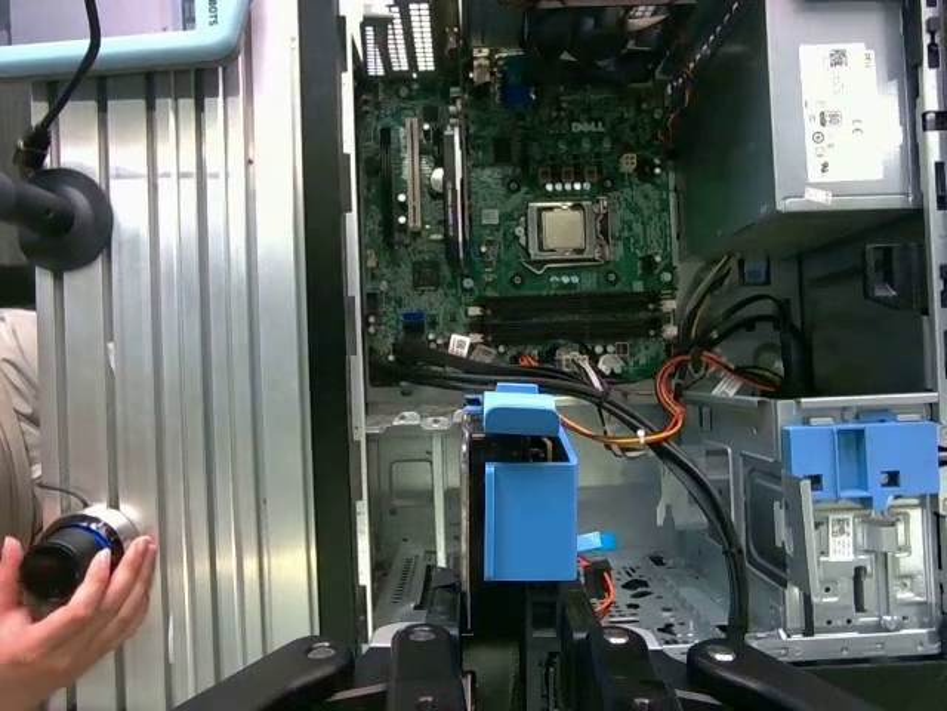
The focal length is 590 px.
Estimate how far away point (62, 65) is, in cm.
44.9
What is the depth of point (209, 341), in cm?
47.3
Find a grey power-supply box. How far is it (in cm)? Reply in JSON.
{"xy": [796, 129], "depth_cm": 32.4}
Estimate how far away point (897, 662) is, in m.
0.313
